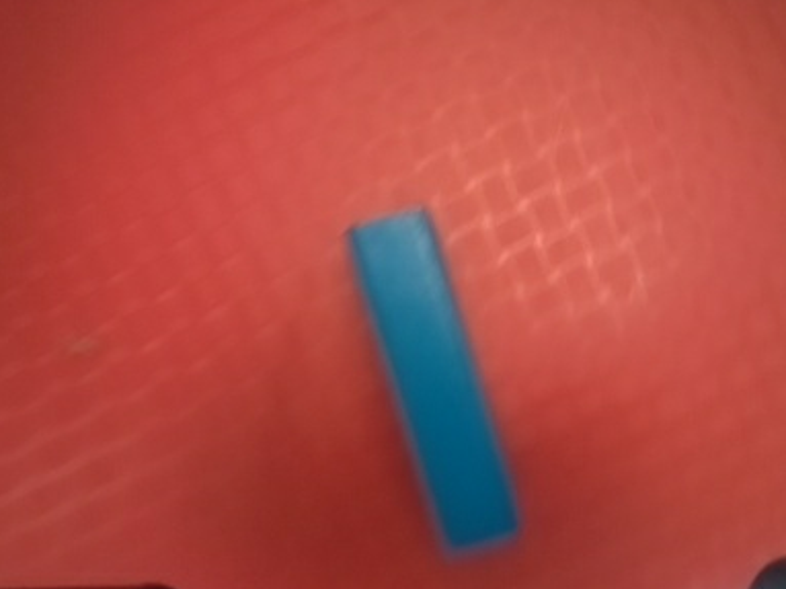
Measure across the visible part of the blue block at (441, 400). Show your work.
True size ≈ 6.8 cm
Opposite edges: (385, 219), (487, 546)
Size in the image = √((487 − 385)² + (546 − 219)²) = 343 px
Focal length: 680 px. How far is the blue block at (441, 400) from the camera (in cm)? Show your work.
Depth = focal length × true size / size in the image = 680 × 6.8 / 343 = 13.5 cm
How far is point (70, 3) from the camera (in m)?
0.147
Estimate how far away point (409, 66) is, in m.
0.150
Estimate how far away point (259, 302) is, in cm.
15.4
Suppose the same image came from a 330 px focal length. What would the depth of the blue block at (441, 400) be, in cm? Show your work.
Depth = focal length × true size / size in the image = 330 × 6.8 / 343 = 6.5 cm
